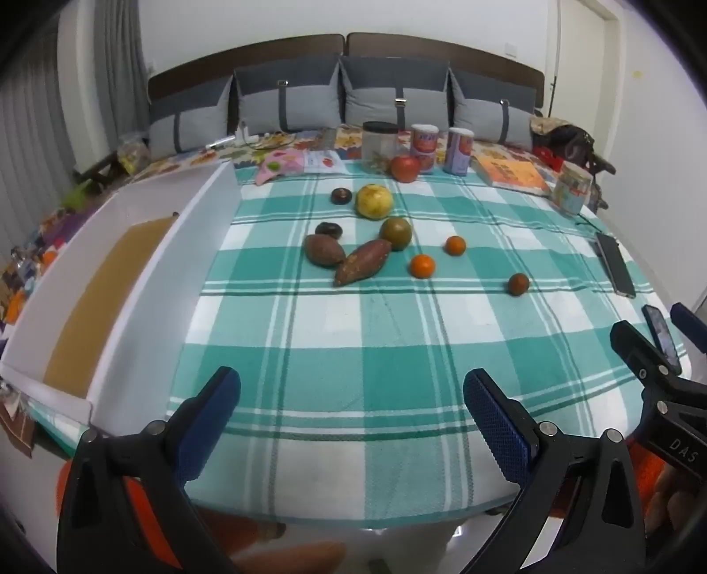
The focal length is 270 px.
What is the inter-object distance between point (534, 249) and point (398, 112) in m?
1.110

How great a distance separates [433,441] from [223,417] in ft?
0.633

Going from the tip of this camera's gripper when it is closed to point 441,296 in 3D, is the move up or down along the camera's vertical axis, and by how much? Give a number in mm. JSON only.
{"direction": "up", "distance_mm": 30}

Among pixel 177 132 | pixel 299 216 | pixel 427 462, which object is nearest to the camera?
pixel 427 462

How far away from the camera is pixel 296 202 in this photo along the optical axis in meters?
0.500

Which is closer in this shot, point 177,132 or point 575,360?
point 575,360

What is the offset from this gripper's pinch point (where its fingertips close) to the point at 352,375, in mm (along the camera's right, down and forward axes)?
(3, 48, 129)

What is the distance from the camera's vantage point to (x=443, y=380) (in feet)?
0.827

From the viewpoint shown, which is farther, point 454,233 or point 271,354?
point 454,233

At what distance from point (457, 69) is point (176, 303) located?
1664 millimetres

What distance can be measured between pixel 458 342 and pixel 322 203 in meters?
0.353

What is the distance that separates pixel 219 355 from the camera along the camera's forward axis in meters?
0.274

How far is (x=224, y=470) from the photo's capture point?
18.9 centimetres

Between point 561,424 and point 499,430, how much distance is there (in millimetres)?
235

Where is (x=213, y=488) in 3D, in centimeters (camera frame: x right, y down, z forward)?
(-12.2, 17.6, 17.5)

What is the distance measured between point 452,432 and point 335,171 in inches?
22.06

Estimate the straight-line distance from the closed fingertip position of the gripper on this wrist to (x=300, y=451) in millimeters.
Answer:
136

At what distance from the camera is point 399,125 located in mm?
1185

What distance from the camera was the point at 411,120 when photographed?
116.7 centimetres

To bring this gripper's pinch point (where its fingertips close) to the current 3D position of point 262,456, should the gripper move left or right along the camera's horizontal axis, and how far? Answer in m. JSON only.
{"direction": "left", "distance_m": 0.077}

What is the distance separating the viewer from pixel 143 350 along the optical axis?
0.661ft

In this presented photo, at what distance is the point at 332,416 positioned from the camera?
231 millimetres

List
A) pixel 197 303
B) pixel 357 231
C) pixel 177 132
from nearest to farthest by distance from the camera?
pixel 197 303 < pixel 357 231 < pixel 177 132

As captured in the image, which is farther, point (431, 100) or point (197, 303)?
point (431, 100)

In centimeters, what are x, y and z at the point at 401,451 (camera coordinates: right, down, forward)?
(4.5, 13.9, 20.6)

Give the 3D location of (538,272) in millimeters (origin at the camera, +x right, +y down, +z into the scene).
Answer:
(304, -31, 362)

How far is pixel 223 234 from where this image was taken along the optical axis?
0.422m
